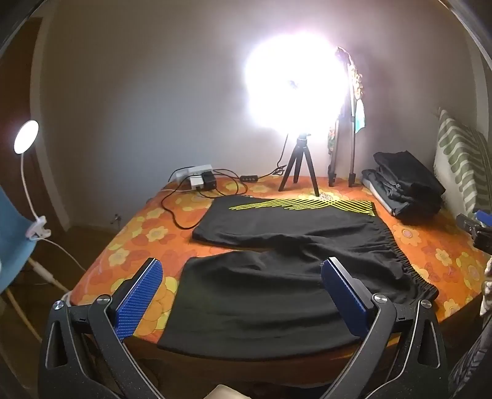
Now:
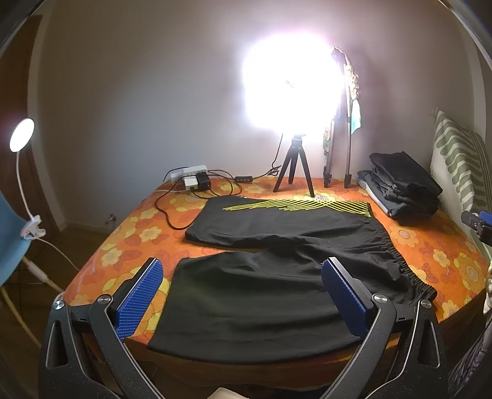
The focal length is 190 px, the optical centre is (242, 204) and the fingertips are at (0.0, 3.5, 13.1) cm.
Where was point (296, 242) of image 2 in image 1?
[302, 241]
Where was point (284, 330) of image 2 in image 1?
[291, 327]
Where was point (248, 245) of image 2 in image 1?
[255, 244]
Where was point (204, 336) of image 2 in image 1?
[213, 334]
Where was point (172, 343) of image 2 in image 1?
[182, 341]
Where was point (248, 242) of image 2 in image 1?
[255, 241]
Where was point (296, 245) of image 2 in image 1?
[302, 245]
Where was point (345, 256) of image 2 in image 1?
[349, 255]
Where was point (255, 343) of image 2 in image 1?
[262, 340]
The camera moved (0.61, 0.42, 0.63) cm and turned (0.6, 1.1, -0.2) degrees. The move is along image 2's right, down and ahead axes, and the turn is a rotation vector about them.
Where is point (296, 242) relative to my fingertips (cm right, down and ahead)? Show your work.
Match in image 1: (302, 241)
Lens distortion: small
With the camera's turn undone = (302, 241) rotated by (-0.6, -1.1, 0.2) degrees = (298, 243)
Parallax in x = 298 - 296 = 2 px, too small to triangulate
Depth by eye ≈ 34.4 cm
Right of the camera ≈ 10.1 cm
Down from the camera ≈ 7.2 cm
From the fingertips = (right, down, depth) - fingertips = (10.1, 7.2, 34.4) - (0.0, 3.5, 13.1) = (10.1, 3.7, 21.3) cm
Between the fingers? no
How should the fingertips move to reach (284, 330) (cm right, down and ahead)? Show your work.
Match in image 1: (291, 327)
Lens distortion: too large to triangulate
Depth by eye ≈ 21.5 cm
Right of the camera ≈ 5.7 cm
Down from the camera ≈ 17.3 cm
From the fingertips = (right, down, depth) - fingertips = (5.7, 17.3, 21.5) - (0.0, 3.5, 13.1) = (5.7, 13.8, 8.4) cm
Between the fingers? no
